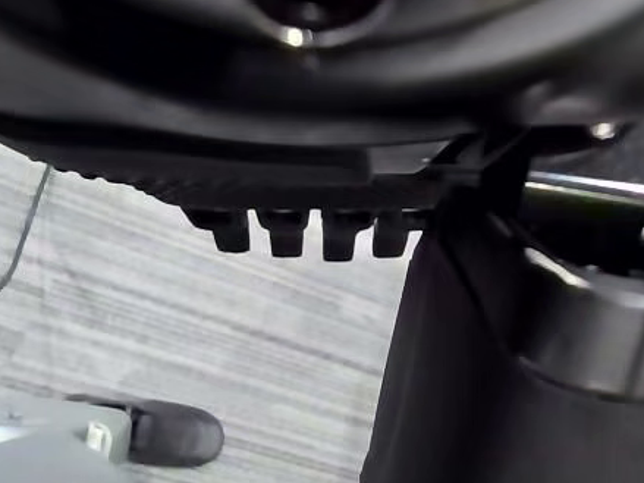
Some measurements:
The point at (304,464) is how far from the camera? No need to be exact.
57 cm.

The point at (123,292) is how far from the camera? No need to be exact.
57 cm.

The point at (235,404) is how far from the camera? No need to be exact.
57 cm.

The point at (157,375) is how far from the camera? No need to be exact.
55 cm.

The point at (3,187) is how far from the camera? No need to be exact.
57 cm.

